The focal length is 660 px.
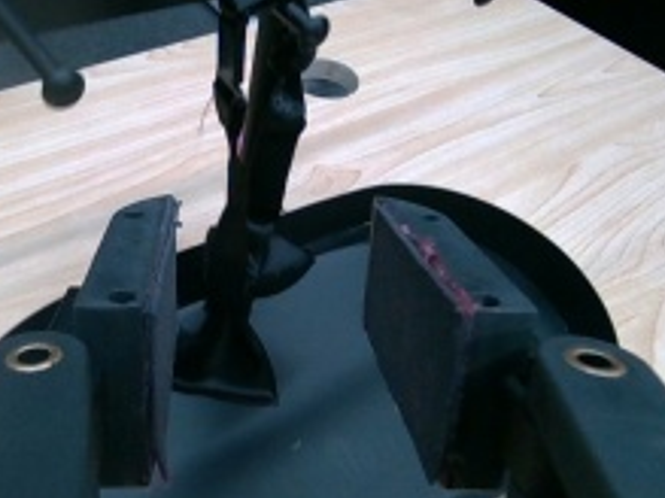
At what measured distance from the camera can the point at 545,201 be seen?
422 millimetres

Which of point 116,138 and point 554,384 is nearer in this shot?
point 554,384

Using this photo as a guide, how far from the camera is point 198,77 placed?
17.42 inches

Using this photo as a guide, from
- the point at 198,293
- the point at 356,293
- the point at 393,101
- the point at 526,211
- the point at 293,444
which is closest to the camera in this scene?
the point at 293,444

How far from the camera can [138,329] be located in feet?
0.23

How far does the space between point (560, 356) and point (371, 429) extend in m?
0.23

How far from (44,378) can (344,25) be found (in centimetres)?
49.6

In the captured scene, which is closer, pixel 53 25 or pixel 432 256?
pixel 432 256

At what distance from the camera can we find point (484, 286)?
3.21 inches

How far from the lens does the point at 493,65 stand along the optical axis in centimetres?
51.6

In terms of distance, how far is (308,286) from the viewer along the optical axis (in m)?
0.34

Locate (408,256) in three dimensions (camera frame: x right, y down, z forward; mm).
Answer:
(10, 1, 92)

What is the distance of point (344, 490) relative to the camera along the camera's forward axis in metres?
0.27

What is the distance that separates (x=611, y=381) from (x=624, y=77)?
0.52 m

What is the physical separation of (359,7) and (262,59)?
15.25 inches

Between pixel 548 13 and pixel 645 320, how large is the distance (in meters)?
0.32

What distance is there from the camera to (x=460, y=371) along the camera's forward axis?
7.9cm

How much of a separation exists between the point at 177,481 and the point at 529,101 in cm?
36.2

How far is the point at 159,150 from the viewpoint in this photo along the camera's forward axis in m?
0.39

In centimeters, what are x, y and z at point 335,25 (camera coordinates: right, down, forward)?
(0.1, -17.5, 51.7)

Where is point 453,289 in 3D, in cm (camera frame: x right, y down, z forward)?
(1.4, 0.5, 8.2)

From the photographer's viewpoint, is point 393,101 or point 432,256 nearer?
point 432,256

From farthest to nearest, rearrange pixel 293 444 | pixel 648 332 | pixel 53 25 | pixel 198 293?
pixel 648 332, pixel 198 293, pixel 293 444, pixel 53 25
